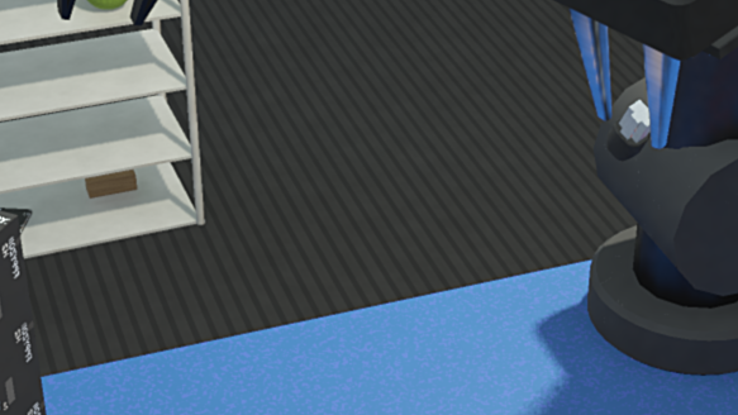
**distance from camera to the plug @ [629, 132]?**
About 67.2 centimeters.

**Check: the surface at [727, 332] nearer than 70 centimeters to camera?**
no

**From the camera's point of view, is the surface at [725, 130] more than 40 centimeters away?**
yes

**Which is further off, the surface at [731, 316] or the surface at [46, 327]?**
The surface at [46, 327], by depth.

